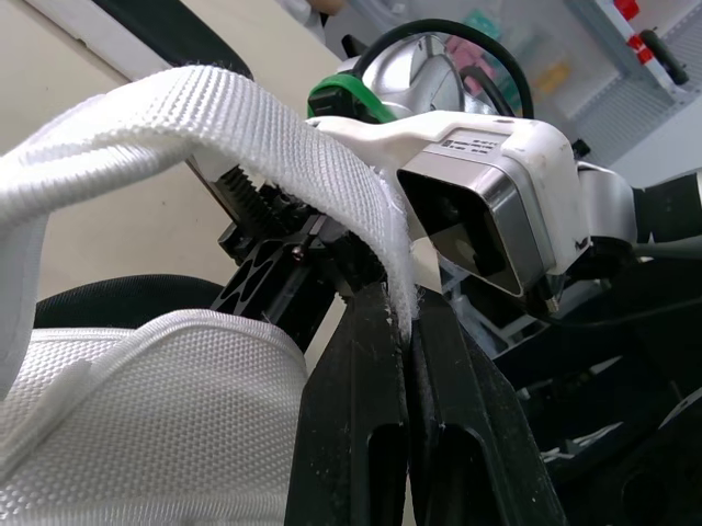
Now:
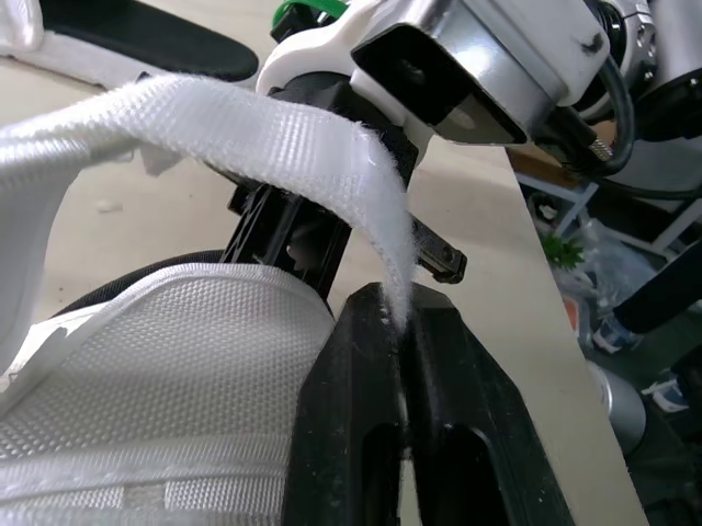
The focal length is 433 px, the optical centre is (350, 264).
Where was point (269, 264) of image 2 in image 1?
[274, 324]
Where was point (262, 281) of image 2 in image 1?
[270, 341]
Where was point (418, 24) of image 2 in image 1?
[481, 194]
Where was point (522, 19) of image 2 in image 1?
[549, 216]
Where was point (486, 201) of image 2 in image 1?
hidden
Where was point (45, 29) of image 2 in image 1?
out of view
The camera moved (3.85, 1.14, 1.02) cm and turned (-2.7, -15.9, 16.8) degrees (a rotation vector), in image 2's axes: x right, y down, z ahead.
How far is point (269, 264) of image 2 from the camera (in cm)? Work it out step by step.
In image 1: (274, 324)
Lens distortion: small
Corrected for the turn = (274, 324) rotated by (2.7, 15.9, -16.8) degrees = (411, 305)
Disparity in x = 411 - 269 = 142 px
Pixels from centre = 411 - 350 = 61 px
Depth = (focal length * move right - pixels from centre * move ahead) / disparity = (433 * 3.85 - 61 * 1.02) / 142 = (1667.05 - 62.22) / 142 = 1604.83 / 142 = 11.3 cm
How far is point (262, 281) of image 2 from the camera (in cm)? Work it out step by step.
In image 1: (270, 341)
Lens distortion: small
Corrected for the turn = (270, 341) rotated by (2.7, 15.9, -16.8) degrees = (412, 322)
Disparity in x = 412 - 262 = 150 px
Pixels from centre = 412 - 350 = 62 px
Depth = (focal length * move right - pixels from centre * move ahead) / disparity = (433 * 3.85 - 62 * 1.02) / 150 = (1667.05 - 63.24) / 150 = 1603.81 / 150 = 10.7 cm
